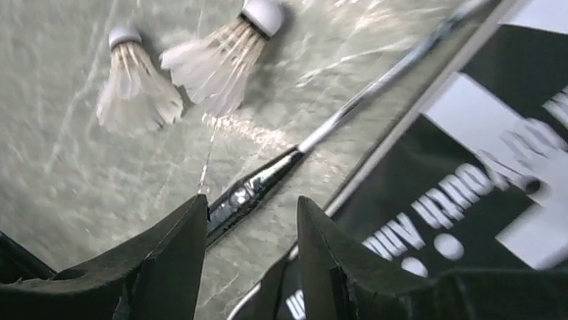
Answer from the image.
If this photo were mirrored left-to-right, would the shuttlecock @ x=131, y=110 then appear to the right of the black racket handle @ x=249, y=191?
Yes.
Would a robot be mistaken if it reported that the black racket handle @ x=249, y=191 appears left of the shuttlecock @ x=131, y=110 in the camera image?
Yes.
